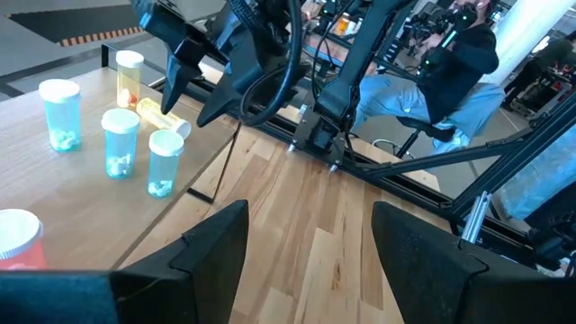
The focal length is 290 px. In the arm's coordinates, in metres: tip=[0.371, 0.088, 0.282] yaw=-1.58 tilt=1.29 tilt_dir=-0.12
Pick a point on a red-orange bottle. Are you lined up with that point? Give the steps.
Red-orange bottle: pixel (18, 238)
Spot straight below the gripper: below the picture
Error right in the picture: about -0.127 m
Error up in the picture: about 0.019 m
Picture right, in the arm's axes = (cos(yaw), sin(yaw)) = (cos(-1.58), sin(-1.58)) = (-0.009, -1.000)
Picture up, in the arm's axes = (-sin(yaw), cos(yaw)) = (1.000, -0.009)
Move = error right * picture right + error up * picture up = -0.127 * (-0.009, -1.000) + 0.019 * (1.000, -0.009) = (0.020, 0.127) m
Goal = tip + move = (0.371, 0.088) + (0.020, 0.127) = (0.391, 0.215) m
Distance to move = sqrt(0.020^2 + 0.127^2) = 0.129 m
Lined up (within 0.02 m)? 0.129 >= 0.02, so no
